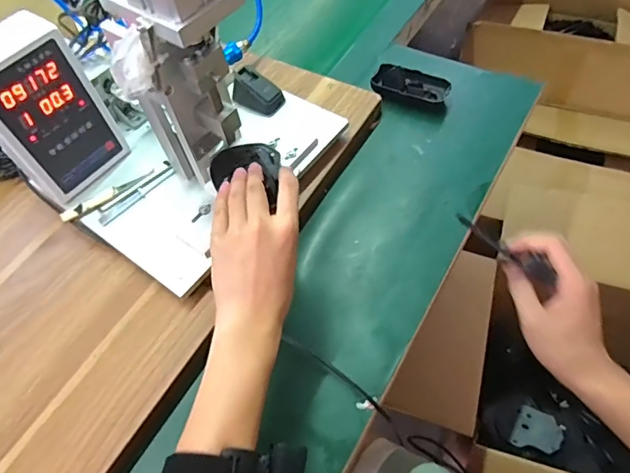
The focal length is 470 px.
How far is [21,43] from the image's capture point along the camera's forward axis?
0.453 meters

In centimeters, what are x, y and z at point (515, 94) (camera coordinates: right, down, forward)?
(28.4, -20.0, 66.2)

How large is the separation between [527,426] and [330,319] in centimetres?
54.6

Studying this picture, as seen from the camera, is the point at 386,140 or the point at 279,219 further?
the point at 386,140

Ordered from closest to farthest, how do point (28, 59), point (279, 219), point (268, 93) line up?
point (279, 219) → point (28, 59) → point (268, 93)

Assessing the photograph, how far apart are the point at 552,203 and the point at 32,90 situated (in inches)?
38.56

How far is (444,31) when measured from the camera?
1.552m

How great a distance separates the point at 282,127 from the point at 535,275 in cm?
34.1

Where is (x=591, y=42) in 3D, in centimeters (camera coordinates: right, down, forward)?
(58.0, -40.5, 97.8)

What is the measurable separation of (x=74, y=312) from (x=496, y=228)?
30.63 inches

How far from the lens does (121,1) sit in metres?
0.371

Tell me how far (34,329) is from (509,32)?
1.055 metres

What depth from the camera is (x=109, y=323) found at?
520 millimetres

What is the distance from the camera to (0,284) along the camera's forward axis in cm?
55.4

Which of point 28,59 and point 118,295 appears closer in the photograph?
point 28,59

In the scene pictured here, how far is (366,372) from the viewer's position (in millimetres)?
485

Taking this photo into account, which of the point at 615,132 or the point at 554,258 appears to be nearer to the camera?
the point at 554,258

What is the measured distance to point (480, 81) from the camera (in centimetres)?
68.4

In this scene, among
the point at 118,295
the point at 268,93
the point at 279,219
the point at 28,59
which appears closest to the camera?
the point at 279,219

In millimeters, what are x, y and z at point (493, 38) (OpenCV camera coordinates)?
(402, -444, 1051)

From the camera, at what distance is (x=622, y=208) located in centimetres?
97.0

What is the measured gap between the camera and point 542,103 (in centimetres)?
109.3

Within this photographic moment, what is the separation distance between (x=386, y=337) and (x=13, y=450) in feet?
1.255
